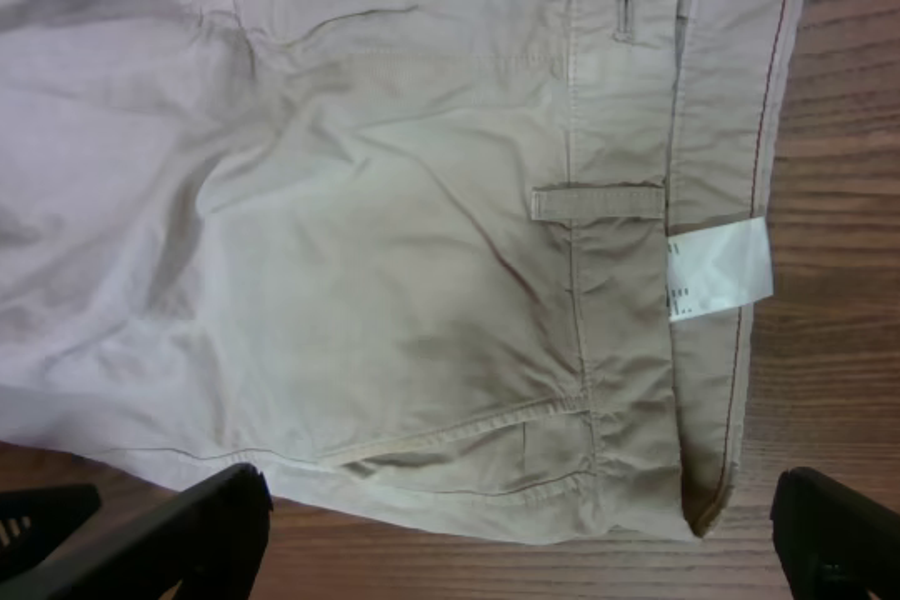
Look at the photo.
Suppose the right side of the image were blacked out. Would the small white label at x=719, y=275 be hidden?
Yes.

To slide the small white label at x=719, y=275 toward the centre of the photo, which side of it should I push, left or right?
Right.

